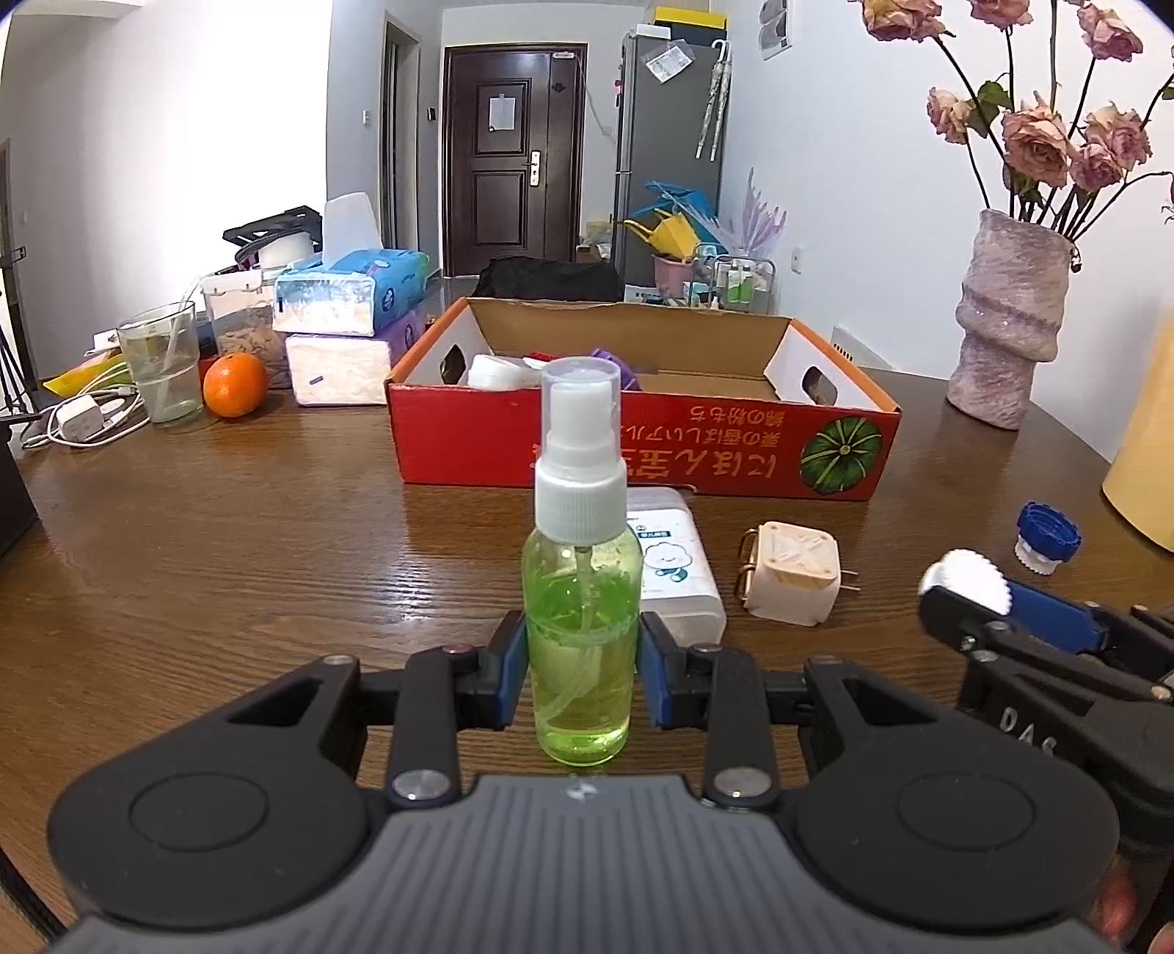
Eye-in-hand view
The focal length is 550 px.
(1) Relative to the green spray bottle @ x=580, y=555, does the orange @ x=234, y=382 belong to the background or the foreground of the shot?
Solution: the background
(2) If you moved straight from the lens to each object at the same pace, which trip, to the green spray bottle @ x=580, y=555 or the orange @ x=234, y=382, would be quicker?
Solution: the green spray bottle
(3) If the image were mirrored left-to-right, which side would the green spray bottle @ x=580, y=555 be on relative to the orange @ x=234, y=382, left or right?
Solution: left
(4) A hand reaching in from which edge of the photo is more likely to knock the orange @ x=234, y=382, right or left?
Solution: left
